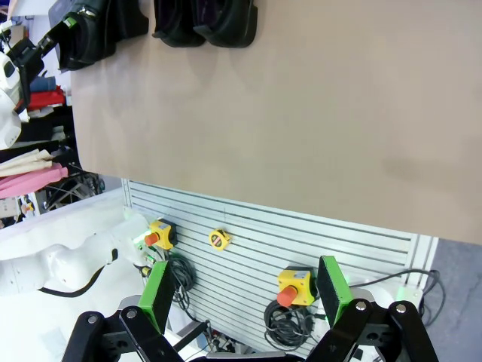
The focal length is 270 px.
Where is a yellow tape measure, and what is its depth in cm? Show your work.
Pixel: (220, 239)
Edge pixels: (212, 231), (226, 246)
Span in the image = √((226 − 212)² + (246 − 231)²) = 21 px
Physical span ≈ 5.8 cm
Distance = focal length × physical span ÷ span in the image = 270 × 5.8 ÷ 21 = 74.6 cm
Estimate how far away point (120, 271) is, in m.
2.015
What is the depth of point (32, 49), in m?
0.378
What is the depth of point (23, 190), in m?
1.381
